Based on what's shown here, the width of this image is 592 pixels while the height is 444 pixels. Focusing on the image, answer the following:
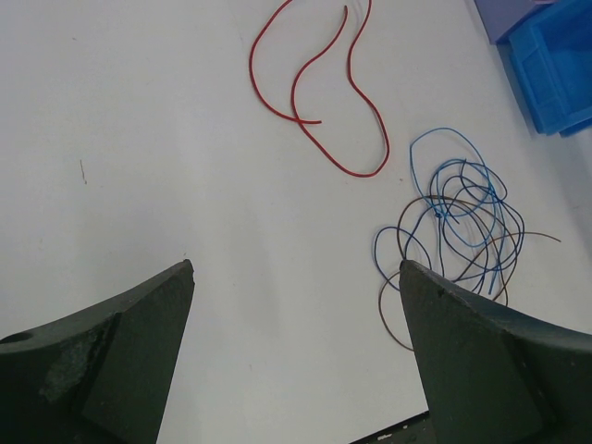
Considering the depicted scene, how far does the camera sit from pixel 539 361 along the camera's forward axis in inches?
2.48

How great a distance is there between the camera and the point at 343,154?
41.4cm

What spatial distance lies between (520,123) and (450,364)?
508 mm

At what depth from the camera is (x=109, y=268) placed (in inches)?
12.81

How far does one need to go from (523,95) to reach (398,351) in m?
0.403

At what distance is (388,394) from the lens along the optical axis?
365mm

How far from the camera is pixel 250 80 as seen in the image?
0.405 m

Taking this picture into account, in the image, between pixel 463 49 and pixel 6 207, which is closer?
pixel 6 207

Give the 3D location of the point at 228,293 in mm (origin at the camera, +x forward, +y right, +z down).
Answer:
(347, -67, 66)

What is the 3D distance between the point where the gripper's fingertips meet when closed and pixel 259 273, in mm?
215

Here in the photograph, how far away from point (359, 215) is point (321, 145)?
89mm

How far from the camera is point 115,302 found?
10.0 cm

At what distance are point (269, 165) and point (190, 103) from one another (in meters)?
0.106

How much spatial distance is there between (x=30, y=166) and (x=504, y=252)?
51.7 centimetres

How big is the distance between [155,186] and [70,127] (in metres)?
0.098

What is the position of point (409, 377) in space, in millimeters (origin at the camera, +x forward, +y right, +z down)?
(374, 115, 159)

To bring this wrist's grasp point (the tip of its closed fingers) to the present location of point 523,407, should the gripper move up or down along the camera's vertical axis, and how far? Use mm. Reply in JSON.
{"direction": "down", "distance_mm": 17}

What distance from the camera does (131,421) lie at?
0.095 meters

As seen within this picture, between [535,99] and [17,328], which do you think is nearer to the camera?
[17,328]

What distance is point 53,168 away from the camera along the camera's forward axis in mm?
332

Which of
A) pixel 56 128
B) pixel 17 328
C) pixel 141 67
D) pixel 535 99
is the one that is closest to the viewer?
pixel 17 328

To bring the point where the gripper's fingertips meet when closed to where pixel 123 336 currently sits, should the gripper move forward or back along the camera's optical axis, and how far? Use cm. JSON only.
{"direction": "back", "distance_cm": 5.9}

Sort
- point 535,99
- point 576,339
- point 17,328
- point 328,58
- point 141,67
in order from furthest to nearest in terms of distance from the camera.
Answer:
point 535,99
point 328,58
point 141,67
point 17,328
point 576,339

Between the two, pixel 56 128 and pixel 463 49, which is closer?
pixel 56 128

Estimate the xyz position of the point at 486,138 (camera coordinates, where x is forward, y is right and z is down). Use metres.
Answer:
(0.473, 0.247, -0.114)

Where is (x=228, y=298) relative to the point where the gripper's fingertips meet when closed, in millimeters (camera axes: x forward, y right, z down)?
(197, -65, 53)

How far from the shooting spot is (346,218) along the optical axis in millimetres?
396
